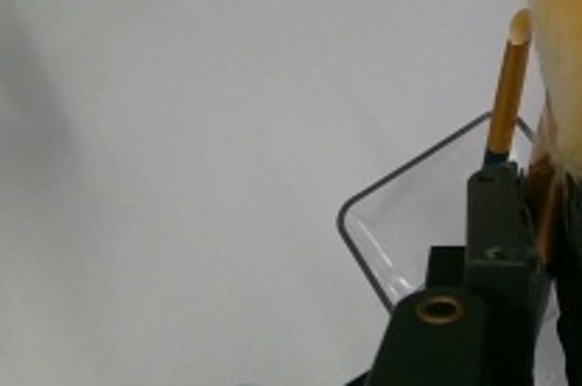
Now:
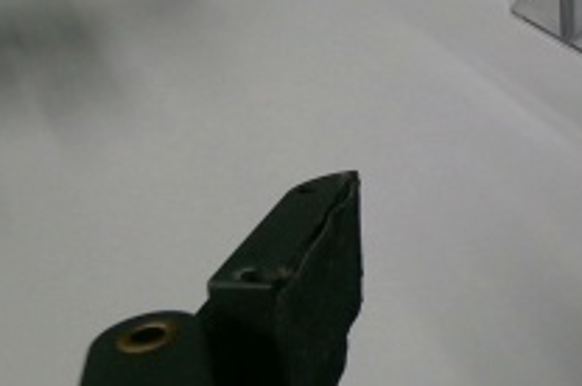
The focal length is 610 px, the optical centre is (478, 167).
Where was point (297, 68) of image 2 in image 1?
[171, 305]
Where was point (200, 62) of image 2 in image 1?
[67, 252]
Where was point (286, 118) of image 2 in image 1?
[149, 384]
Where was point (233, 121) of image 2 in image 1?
[93, 367]
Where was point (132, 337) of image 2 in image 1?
on the gripper
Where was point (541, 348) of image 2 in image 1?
out of view
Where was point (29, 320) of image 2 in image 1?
out of view
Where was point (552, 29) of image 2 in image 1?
hidden
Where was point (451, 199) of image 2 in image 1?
out of view
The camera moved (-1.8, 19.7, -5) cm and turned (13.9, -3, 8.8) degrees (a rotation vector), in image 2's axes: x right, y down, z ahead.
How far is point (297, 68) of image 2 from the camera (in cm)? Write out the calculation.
In image 1: (171, 305)
Lens distortion: small
Corrected for the turn = (171, 305) rotated by (-13.9, 3, -8.8) degrees = (220, 515)
Disparity in y = 515 - 68 = 447 px
Pixels from centre = 515 - 167 = 348 px
Depth = (focal length * move down - pixels from centre * move ahead) / disparity = (610 * 19.7 - 348 * (-5)) / 447 = (12017 - (-1740)) / 447 = 13757 / 447 = 30.8 cm
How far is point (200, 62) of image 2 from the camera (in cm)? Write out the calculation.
In image 1: (67, 252)
Lens distortion: small
Corrected for the turn = (67, 252) rotated by (-13.9, 3, -8.8) degrees = (112, 470)
Disparity in y = 470 - 62 = 408 px
Pixels from centre = 470 - 167 = 303 px
Depth = (focal length * move down - pixels from centre * move ahead) / disparity = (610 * 19.7 - 303 * (-5)) / 408 = (12017 - (-1515)) / 408 = 13532 / 408 = 33.2 cm
